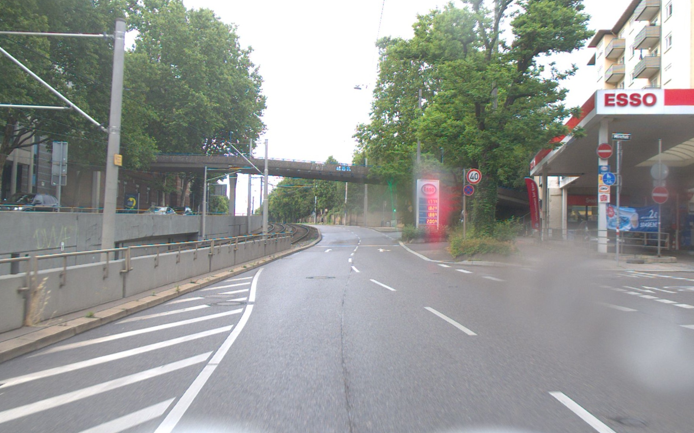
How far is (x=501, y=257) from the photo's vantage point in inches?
910

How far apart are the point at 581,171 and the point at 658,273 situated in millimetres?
26776

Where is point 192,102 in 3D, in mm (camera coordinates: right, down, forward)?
(-15780, -11052, 65664)

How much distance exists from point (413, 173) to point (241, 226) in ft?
70.8

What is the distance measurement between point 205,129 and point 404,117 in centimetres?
2377

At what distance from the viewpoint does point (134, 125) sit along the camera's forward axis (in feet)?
182

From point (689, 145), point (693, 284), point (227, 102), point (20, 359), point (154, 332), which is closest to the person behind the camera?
point (20, 359)

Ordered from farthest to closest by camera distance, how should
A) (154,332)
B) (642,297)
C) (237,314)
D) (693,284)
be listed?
(693,284) > (642,297) > (237,314) > (154,332)

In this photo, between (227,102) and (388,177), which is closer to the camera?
(388,177)

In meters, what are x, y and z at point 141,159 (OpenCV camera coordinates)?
(-18.14, -4.79, 56.82)

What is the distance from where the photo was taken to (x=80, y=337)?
869 cm

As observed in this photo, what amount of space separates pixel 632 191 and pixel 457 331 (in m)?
48.5

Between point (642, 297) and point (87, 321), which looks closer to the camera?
point (87, 321)

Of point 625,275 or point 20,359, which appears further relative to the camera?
point 625,275

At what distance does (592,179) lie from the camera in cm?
4705

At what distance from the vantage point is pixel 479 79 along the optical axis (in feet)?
78.5

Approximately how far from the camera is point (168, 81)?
67.0 meters

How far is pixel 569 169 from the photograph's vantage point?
42.4 meters

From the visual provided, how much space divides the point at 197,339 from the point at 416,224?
145 feet

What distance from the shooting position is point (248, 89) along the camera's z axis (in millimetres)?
78404

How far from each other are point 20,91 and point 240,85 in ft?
119

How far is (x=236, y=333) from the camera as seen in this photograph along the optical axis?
30.0 ft

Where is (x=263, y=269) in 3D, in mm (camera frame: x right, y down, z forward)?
(-2915, 1761, 22525)
